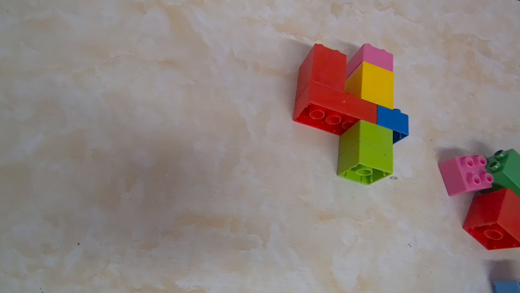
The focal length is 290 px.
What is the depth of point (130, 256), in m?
0.20
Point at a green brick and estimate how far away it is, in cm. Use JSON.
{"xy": [515, 175], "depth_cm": 27.2}
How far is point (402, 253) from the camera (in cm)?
25.6
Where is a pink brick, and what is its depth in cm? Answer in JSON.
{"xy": [466, 177], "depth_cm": 27.4}
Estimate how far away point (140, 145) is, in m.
0.23
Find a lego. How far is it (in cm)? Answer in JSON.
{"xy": [501, 216], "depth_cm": 25.4}
